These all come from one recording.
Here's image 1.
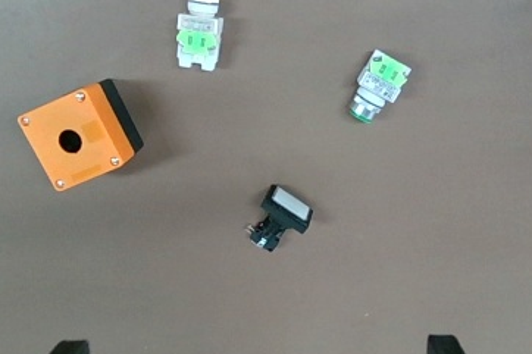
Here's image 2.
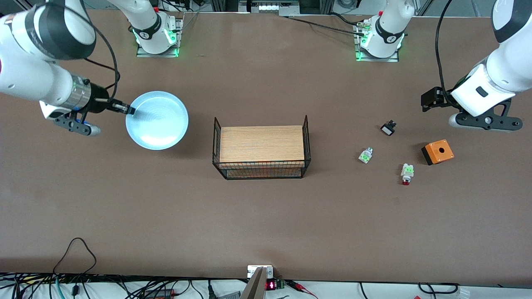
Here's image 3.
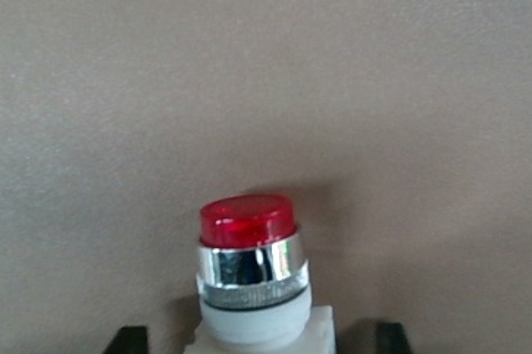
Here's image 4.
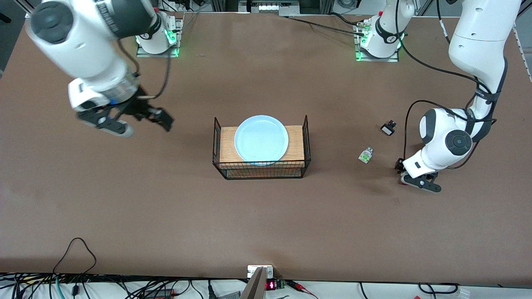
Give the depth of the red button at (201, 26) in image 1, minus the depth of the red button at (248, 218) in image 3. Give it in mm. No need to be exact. 379 millimeters
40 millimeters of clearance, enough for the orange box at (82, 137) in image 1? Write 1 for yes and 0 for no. 0
